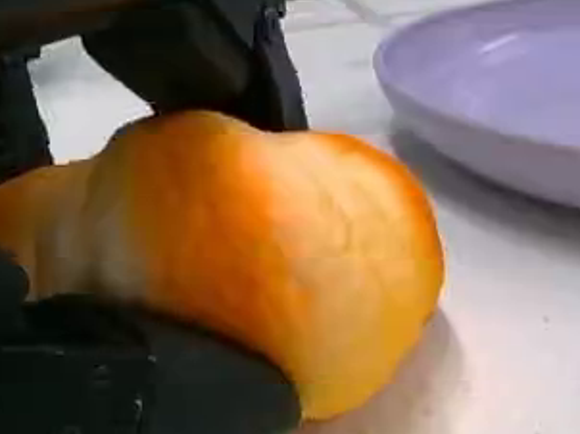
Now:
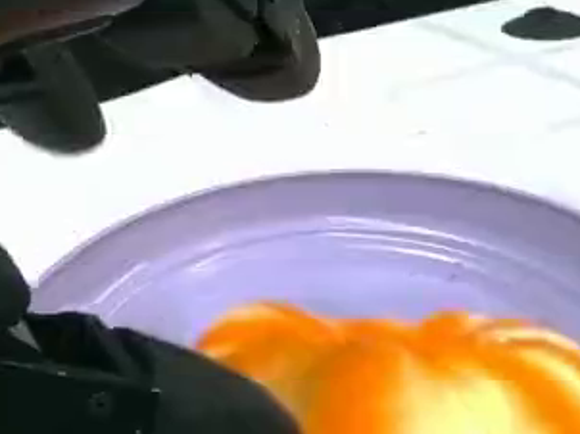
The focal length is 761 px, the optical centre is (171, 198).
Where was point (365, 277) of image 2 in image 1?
out of view
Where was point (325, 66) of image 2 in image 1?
out of view
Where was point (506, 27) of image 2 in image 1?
out of view
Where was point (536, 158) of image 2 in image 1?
out of view
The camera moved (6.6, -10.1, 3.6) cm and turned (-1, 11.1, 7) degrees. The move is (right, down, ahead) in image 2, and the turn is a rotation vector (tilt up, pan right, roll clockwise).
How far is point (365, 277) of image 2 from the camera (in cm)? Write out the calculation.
In image 1: out of view, so can't triangulate
Estimated depth ≈ 27.8 cm
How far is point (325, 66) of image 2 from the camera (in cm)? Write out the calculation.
In image 1: out of view, so can't triangulate
Estimated depth ≈ 52.6 cm
